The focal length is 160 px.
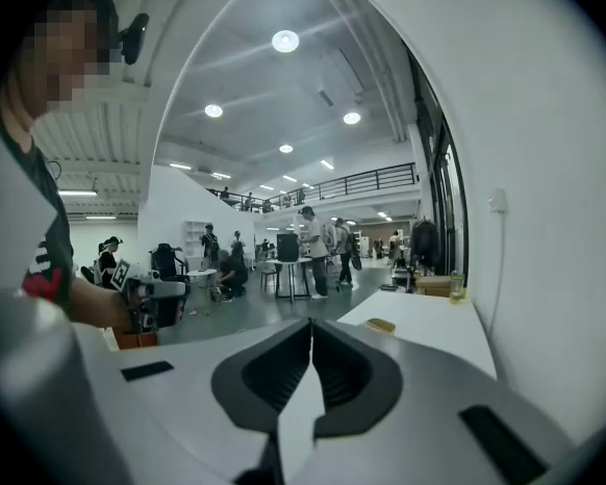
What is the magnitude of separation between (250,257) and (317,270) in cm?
429.2

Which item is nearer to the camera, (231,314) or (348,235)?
(231,314)

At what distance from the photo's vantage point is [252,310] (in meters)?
2.448

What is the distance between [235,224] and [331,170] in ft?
15.522

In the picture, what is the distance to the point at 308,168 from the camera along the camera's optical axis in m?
7.268

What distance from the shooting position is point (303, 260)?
276.5cm

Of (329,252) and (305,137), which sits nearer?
(329,252)

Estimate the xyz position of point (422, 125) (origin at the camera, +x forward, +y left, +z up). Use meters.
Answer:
(2.879, -3.100, 3.125)

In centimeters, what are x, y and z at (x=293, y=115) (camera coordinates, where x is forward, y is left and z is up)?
(443.5, 39.3, 431.3)

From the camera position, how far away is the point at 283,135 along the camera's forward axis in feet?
17.964

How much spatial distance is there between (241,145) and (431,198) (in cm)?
737.4

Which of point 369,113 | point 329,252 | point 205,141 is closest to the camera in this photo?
point 329,252

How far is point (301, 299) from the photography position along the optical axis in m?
2.937

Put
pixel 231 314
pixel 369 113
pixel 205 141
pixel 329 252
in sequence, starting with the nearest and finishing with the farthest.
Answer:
pixel 231 314 < pixel 329 252 < pixel 369 113 < pixel 205 141

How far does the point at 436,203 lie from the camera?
3109 mm

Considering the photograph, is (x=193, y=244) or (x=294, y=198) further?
(x=294, y=198)

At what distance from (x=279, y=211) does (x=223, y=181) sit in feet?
13.313

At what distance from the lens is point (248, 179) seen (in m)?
7.892

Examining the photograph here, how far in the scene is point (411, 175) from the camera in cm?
453.6

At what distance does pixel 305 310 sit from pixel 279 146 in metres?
6.502

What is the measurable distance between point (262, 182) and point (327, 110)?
4602mm

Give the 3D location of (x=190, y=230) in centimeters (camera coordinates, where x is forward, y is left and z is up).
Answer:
(440.7, 358.0, 37.2)

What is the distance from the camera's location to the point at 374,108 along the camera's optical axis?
147.21 inches
